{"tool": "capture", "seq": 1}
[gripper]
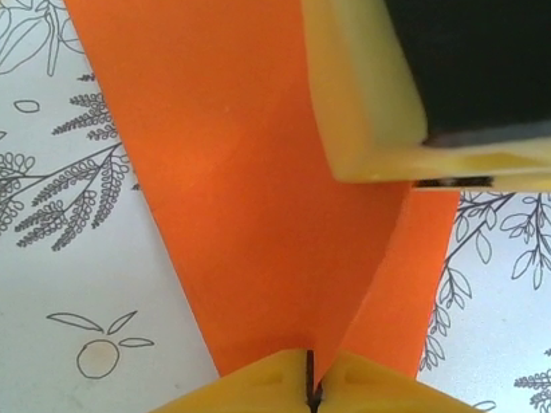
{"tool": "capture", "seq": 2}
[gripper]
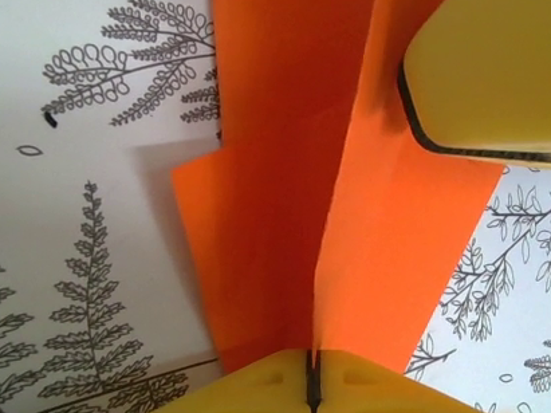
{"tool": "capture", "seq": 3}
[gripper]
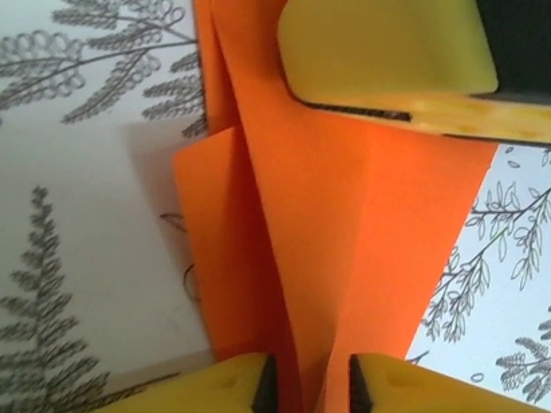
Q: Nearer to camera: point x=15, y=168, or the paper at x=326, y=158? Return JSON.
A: {"value": "point x=15, y=168"}
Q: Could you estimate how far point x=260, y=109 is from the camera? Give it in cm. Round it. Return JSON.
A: {"value_cm": 9}
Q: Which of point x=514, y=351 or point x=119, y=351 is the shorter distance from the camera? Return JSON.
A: {"value": "point x=119, y=351"}
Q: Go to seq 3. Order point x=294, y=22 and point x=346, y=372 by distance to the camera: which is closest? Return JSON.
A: {"value": "point x=294, y=22"}
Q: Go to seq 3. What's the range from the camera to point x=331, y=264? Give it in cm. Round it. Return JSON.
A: {"value_cm": 10}
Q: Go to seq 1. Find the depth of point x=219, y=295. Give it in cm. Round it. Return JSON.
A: {"value_cm": 11}
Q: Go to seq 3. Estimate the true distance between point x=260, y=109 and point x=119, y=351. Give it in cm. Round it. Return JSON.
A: {"value_cm": 5}
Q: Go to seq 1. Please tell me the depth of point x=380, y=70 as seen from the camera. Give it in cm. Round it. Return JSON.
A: {"value_cm": 4}
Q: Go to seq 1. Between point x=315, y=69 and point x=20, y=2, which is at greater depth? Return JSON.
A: {"value": "point x=20, y=2"}
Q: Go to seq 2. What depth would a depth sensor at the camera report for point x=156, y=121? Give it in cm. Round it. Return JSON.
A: {"value_cm": 9}
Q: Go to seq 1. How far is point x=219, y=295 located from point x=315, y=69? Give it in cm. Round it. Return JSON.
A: {"value_cm": 6}
